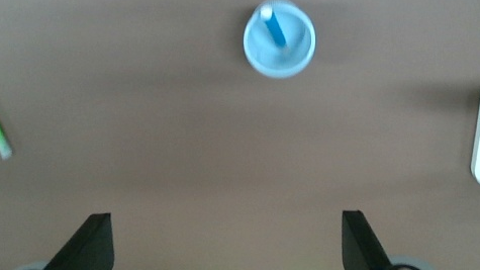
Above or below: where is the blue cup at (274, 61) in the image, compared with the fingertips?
above
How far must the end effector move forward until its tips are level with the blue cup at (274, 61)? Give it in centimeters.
39.2 cm
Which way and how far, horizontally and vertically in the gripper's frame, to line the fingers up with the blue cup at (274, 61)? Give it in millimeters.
right: 44 mm; up: 37 mm
